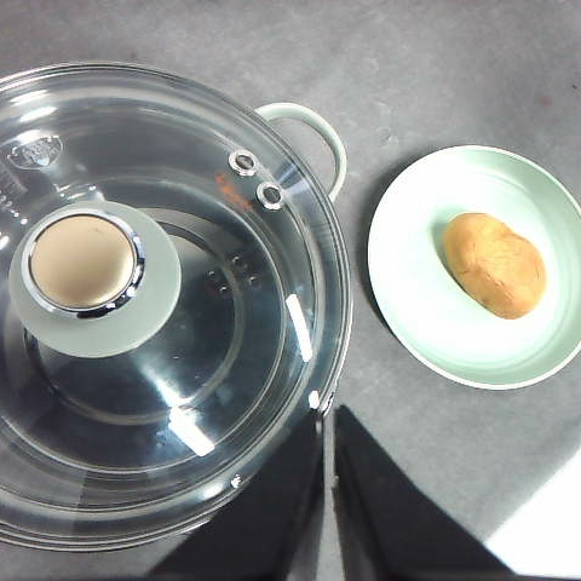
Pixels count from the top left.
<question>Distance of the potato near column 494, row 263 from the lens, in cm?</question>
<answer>About 43.5cm from the camera.</answer>
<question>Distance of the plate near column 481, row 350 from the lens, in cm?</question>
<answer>About 45.9cm from the camera.</answer>
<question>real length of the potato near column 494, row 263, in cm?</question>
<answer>I'd put the potato near column 494, row 263 at 9.3cm.</answer>
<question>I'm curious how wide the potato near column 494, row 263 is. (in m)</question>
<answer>My estimate is 0.061m.</answer>
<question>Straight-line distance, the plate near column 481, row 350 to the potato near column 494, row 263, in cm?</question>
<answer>Somewhere around 7.6cm.</answer>
